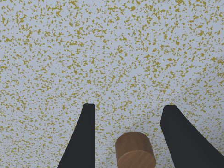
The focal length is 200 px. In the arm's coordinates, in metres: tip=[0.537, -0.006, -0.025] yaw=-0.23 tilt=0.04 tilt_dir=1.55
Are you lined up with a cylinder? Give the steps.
Cylinder: at (134, 154)
Going straight down, the gripper lands at: (120, 77)
Offset right in the image ≈ 0.014 m
Offset up in the image ≈ -0.058 m
Image right, in the arm's axes = (cos(yaw), sin(yaw)) = (cos(-0.23), sin(-0.23)) = (0.974, -0.228)
Image up, in the arm's axes = (-sin(yaw), cos(yaw)) = (0.228, 0.974)
Move = offset right × image right + offset up × image up = 0.014 × (0.974, -0.228) + (-0.058) × (0.228, 0.974) = (0.000, -0.060) m
Target = tip + move = (0.537, -0.006) + (0.000, -0.060) = (0.537, -0.066) m
Distance to move = √(0.000² + (-0.060)²) = 0.060 m
Lined up (within 0.02 m)? 0.060 ≥ 0.02, so no
